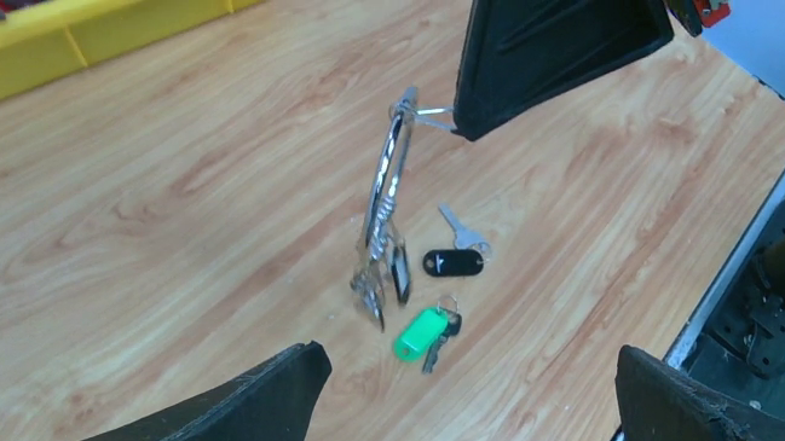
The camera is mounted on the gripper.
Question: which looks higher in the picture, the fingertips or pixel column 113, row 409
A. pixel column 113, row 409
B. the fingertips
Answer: B

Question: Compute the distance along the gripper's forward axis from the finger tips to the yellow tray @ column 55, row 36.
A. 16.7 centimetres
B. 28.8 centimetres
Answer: B

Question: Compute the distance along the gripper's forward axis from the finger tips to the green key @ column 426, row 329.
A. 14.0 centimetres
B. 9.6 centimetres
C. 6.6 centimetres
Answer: A

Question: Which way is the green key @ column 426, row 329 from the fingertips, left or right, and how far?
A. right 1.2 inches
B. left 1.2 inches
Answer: B

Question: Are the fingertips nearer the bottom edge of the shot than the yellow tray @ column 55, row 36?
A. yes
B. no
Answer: A

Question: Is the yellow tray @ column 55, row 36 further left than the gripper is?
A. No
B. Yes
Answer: B

